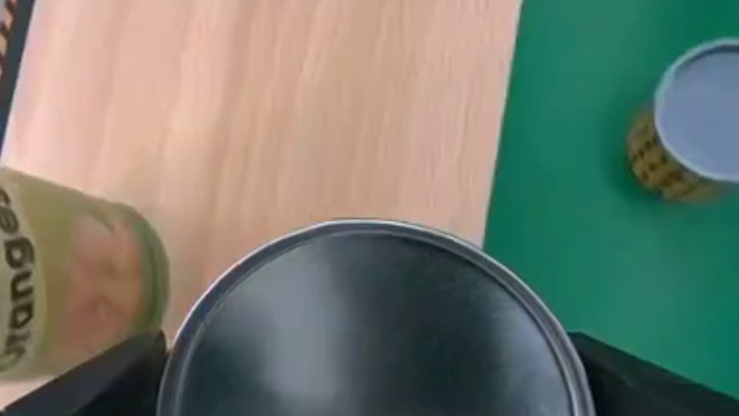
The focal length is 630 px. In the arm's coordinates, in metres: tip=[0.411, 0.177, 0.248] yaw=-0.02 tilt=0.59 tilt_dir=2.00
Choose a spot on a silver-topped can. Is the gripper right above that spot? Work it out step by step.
Silver-topped can: at (376, 403)
Going straight down, the gripper lands at: (363, 359)
Gap right in the image ≈ 0.004 m
Gap up in the image ≈ -0.007 m
Image right, in the arm's axes = (cos(yaw), sin(yaw)) = (cos(-0.02), sin(-0.02)) = (1.000, -0.020)
Image up, in the arm's axes = (-sin(yaw), cos(yaw)) = (0.020, 1.000)
Move = gap right × image right + gap up × image up = 0.004 × (1.000, -0.020) + (-0.007) × (0.020, 1.000) = (0.004, -0.007) m
New position = tip + move = (0.411, 0.177) + (0.004, -0.007) = (0.415, 0.170) m
Distance to move = √(0.004² + (-0.007)²) = 0.008 m
Lined up (within 0.02 m)? 0.008 < 0.02, so yes
